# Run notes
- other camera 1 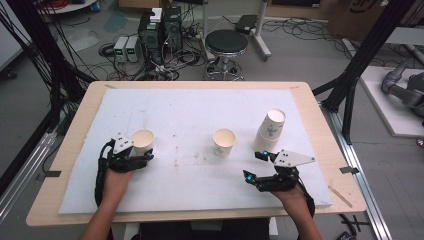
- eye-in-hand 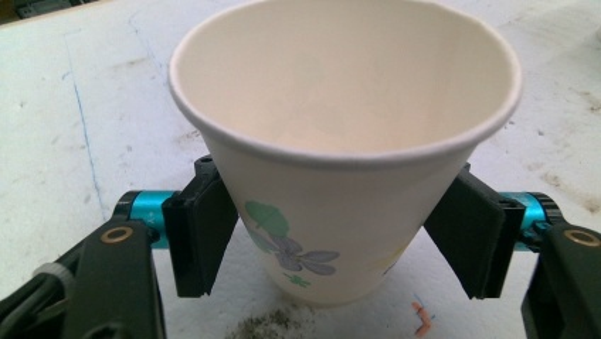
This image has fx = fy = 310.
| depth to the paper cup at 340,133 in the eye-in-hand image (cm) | 10 |
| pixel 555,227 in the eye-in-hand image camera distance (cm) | 6 |
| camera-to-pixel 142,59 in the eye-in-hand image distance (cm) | 22 |
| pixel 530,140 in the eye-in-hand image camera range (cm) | 16 |
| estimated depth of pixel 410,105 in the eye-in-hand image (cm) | 8 |
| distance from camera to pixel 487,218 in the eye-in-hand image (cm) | 7 |
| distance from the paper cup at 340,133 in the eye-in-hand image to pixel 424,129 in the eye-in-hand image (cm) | 3 |
